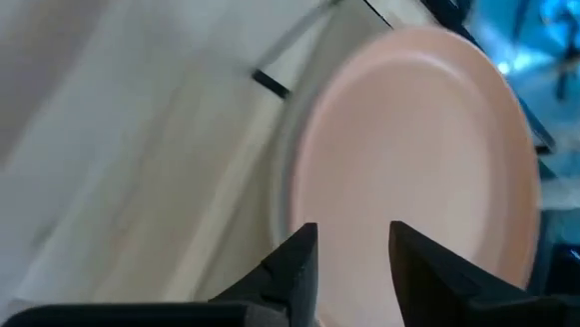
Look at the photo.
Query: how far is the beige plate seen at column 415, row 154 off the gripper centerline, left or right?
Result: 1.9 inches right or so.
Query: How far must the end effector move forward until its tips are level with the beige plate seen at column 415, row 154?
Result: Around 4.2 inches forward.
